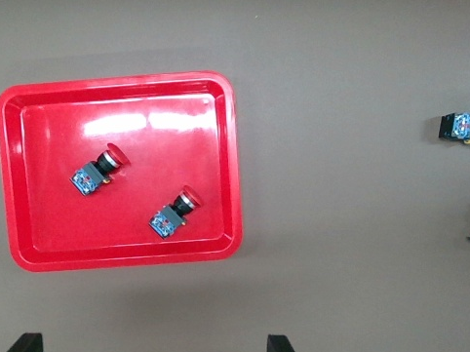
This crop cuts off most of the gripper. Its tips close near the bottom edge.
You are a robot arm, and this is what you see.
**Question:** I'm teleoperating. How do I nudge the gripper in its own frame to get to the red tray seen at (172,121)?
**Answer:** left 0.003 meters, up 0.140 meters, forward 0.396 meters

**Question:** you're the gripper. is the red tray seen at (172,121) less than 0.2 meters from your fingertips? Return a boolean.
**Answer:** false

